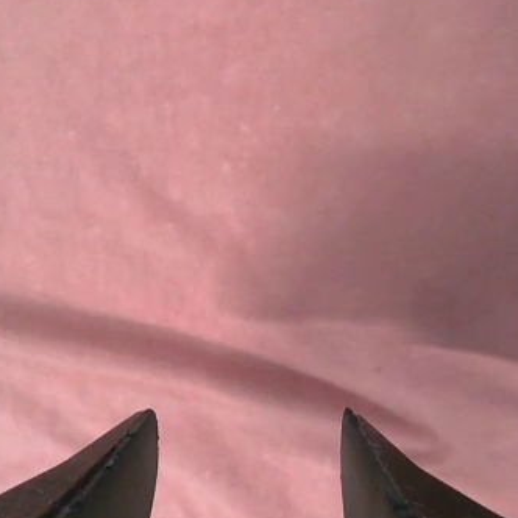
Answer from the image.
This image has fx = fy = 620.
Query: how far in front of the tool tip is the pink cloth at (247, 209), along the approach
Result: 5.1 centimetres.
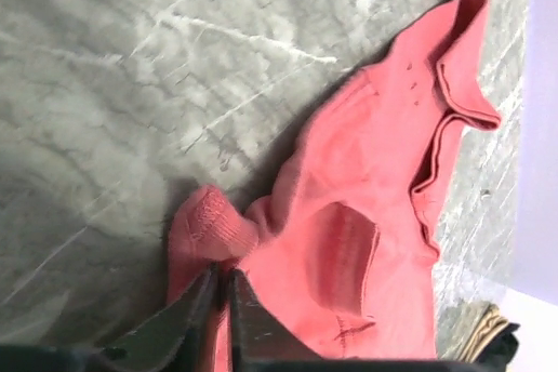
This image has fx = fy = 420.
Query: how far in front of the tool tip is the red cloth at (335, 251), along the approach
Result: 3.7 centimetres.
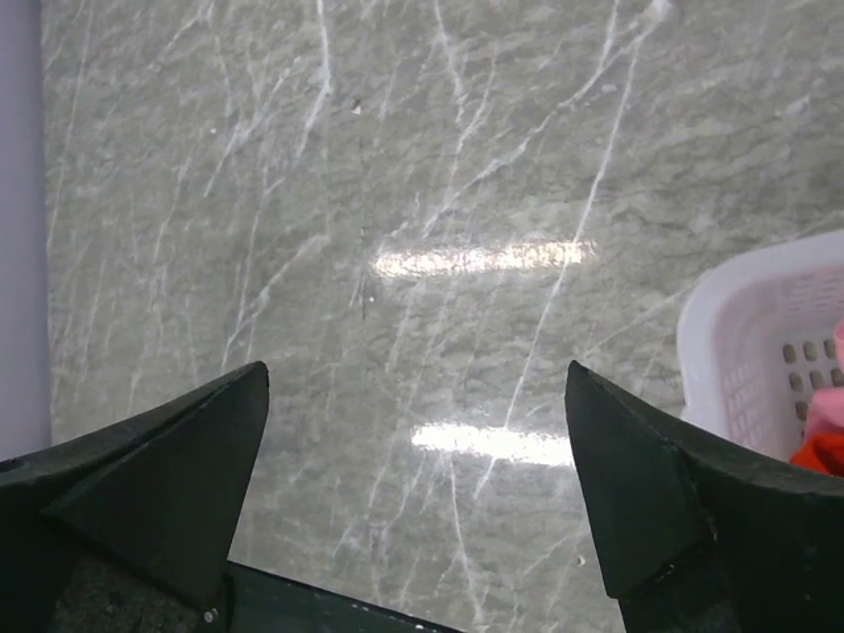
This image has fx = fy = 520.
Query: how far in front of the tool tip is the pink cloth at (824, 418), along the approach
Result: 4.8 centimetres.
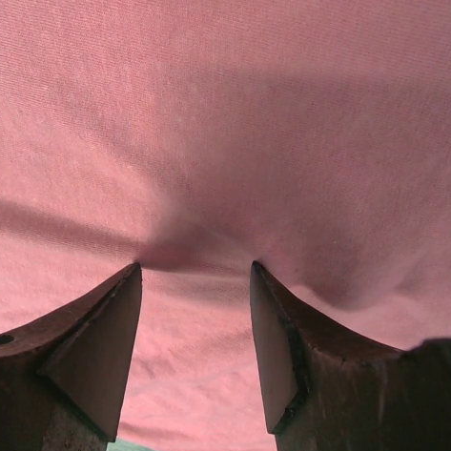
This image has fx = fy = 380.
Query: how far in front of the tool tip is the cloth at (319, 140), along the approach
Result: 0.7 centimetres.
